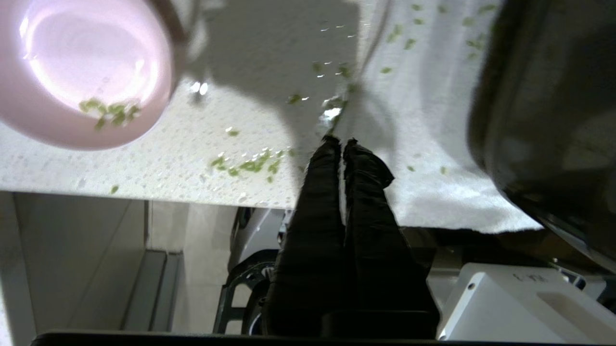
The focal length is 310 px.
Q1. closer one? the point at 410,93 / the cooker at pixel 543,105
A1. Between the point at 410,93 and the cooker at pixel 543,105, the one closer to the camera is the cooker at pixel 543,105.

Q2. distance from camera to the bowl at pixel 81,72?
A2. From the look of it, the bowl at pixel 81,72 is 9.3 inches from the camera.

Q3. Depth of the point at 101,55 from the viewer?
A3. The point at 101,55 sits 9.2 inches from the camera.

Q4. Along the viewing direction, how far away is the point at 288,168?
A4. From the look of it, the point at 288,168 is 12.4 inches from the camera.

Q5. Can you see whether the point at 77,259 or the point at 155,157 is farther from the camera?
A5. Of the point at 77,259 and the point at 155,157, the more distant from the viewpoint is the point at 77,259.

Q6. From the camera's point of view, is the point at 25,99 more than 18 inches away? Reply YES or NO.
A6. NO.

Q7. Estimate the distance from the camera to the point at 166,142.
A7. In this image, the depth of the point at 166,142 is roughly 10.8 inches.

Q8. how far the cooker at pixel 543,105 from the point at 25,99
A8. The cooker at pixel 543,105 and the point at 25,99 are 15.9 inches apart.

